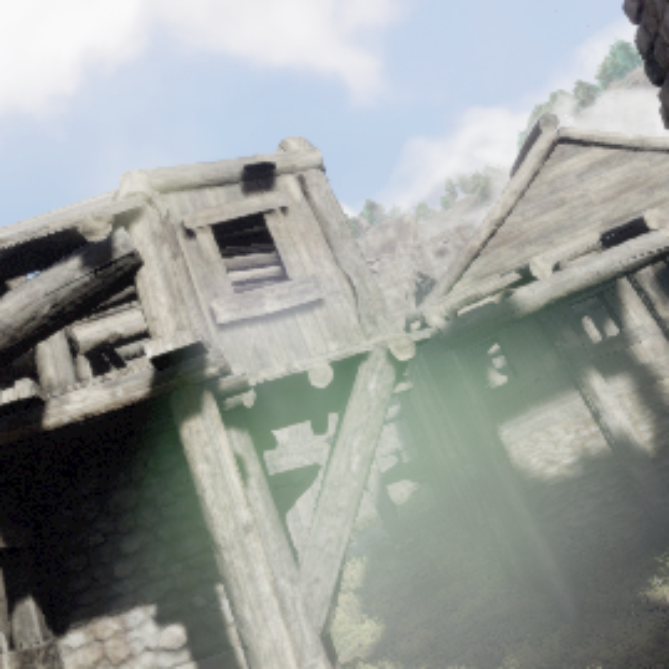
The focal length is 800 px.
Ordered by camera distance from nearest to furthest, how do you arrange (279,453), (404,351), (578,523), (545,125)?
(404,351) → (578,523) → (545,125) → (279,453)

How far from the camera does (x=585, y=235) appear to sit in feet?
60.8

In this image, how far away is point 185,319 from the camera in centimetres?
749

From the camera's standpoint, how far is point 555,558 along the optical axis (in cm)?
1484

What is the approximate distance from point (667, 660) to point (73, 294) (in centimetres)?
907

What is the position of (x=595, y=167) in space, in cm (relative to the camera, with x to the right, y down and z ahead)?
(564, -383, 1865)

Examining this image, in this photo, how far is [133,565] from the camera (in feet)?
29.4

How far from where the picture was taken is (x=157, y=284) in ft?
24.4

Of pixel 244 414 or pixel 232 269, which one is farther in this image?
pixel 232 269

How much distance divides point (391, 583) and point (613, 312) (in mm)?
11193

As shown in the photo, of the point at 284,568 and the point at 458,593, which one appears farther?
the point at 458,593

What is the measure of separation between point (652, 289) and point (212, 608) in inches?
490

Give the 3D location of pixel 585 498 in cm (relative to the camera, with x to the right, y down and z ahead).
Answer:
(471, 307, 1723)

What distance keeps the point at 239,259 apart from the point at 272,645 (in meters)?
7.86

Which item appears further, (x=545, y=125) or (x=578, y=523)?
(x=545, y=125)

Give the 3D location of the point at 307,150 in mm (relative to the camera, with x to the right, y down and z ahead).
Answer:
(-410, -2450, 10330)

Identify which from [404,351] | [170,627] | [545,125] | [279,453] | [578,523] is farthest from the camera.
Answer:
[279,453]

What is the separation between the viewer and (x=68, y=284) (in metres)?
7.29

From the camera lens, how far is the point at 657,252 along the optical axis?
1597cm

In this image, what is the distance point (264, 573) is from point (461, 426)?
35.8 feet

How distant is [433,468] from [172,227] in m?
20.9

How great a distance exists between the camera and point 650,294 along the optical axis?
17798 mm

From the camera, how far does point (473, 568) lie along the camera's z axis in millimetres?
20125
